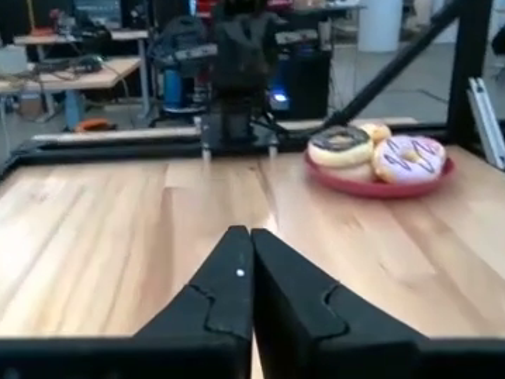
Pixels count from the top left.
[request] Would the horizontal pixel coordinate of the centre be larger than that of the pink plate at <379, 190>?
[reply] no
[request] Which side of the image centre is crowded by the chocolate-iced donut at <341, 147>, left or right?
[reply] right
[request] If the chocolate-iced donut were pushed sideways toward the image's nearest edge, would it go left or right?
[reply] right
